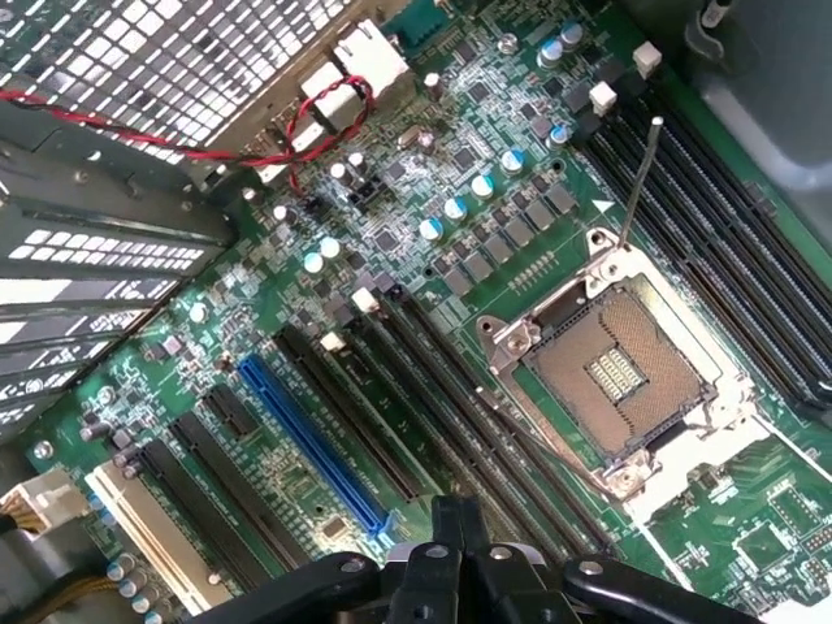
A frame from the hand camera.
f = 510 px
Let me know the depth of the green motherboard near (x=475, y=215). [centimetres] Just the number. 20.9
